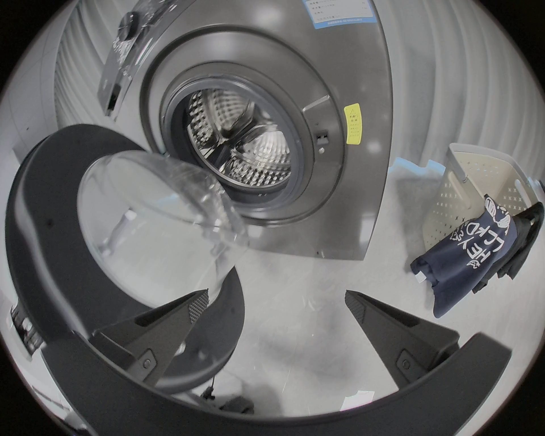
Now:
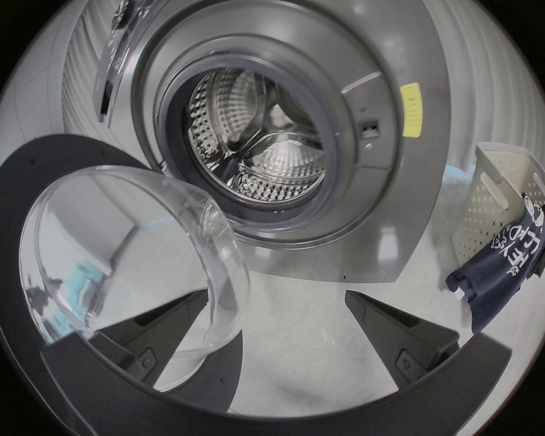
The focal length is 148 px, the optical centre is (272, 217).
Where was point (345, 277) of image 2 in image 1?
[318, 253]
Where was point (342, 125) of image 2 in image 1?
[302, 134]
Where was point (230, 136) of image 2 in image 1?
[224, 124]
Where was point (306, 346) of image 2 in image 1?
[285, 312]
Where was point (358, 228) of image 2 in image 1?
[321, 210]
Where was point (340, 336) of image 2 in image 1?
[313, 304]
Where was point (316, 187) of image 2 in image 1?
[291, 176]
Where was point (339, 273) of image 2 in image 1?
[314, 249]
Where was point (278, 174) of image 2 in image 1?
[267, 160]
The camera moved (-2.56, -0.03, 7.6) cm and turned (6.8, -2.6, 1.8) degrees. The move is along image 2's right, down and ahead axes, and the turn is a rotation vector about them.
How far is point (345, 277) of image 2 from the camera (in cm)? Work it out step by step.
Same point in image 1: (318, 253)
Lens distortion: too large to triangulate
Estimated depth ≈ 40.1 cm
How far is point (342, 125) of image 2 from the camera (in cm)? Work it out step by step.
Same point in image 1: (302, 134)
Lens distortion: too large to triangulate
Estimated depth ≈ 13.4 cm
